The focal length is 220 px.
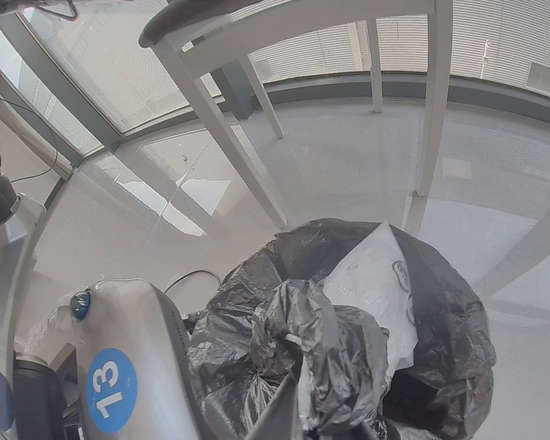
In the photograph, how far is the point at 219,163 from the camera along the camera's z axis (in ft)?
2.658

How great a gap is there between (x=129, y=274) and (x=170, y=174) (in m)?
0.435

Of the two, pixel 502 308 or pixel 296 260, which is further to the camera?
pixel 502 308

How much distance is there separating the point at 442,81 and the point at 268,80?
80.7 cm

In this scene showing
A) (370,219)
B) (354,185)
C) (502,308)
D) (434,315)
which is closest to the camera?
(434,315)

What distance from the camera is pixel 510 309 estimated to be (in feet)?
0.761

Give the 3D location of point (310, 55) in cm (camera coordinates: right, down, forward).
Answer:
(11.2, -61.7, 74.4)

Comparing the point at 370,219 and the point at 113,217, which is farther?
the point at 113,217

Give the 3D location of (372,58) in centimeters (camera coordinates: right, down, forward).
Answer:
(25.2, -46.4, 52.8)

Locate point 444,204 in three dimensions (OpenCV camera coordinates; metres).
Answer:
(0.358, -0.046, 0.397)

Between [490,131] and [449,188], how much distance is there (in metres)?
0.296

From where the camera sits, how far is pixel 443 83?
0.240 meters

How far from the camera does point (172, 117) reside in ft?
3.912

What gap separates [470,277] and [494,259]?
0.218 feet

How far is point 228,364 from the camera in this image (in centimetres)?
15.1

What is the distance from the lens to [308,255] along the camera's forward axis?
0.196m

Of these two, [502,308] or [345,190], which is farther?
[345,190]

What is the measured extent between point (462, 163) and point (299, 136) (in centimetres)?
48.5

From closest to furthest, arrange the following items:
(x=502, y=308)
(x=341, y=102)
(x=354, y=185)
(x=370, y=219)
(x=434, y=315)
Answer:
(x=434, y=315) → (x=502, y=308) → (x=370, y=219) → (x=354, y=185) → (x=341, y=102)

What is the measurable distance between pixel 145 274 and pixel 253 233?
395 millimetres

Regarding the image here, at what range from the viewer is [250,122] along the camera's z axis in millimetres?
896

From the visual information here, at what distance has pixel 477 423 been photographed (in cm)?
6.5

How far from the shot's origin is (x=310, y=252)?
0.195 metres
